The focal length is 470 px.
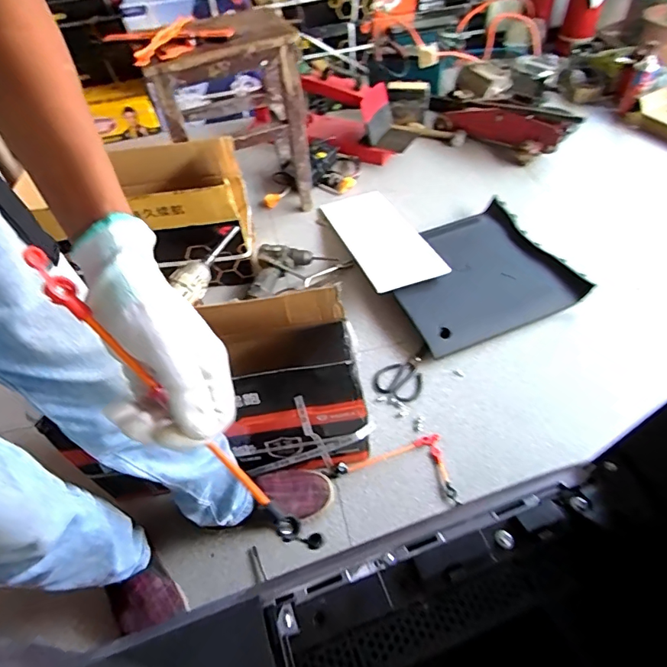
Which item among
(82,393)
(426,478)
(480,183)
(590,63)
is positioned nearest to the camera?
(82,393)

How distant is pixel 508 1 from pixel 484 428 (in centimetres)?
184.1

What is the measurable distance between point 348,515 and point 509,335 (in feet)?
1.74

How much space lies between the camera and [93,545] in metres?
0.58

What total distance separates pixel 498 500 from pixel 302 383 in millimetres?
312

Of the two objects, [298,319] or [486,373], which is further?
[486,373]

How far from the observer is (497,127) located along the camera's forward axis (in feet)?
4.98

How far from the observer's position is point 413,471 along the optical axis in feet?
2.89

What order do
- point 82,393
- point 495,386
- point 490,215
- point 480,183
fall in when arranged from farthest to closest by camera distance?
point 480,183 > point 490,215 > point 495,386 > point 82,393

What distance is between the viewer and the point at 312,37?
73.96 inches

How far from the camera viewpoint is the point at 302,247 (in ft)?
4.20

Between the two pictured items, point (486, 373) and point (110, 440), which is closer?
point (110, 440)

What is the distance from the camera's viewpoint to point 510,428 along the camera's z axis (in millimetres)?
930

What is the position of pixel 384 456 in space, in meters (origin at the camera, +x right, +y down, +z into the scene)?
(0.098, 0.234, 0.904)

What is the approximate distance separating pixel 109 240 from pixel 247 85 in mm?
1726

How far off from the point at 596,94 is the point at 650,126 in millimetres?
224

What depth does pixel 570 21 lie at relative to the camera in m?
1.96

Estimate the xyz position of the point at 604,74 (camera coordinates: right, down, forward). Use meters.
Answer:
(0.933, -0.891, 1.630)

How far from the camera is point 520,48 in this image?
5.963 feet

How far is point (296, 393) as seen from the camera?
71.4 cm

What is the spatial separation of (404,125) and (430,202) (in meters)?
0.39

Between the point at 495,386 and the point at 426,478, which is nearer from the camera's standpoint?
the point at 426,478

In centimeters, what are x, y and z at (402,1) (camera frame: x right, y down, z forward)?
(27.1, -130.5, 186.2)
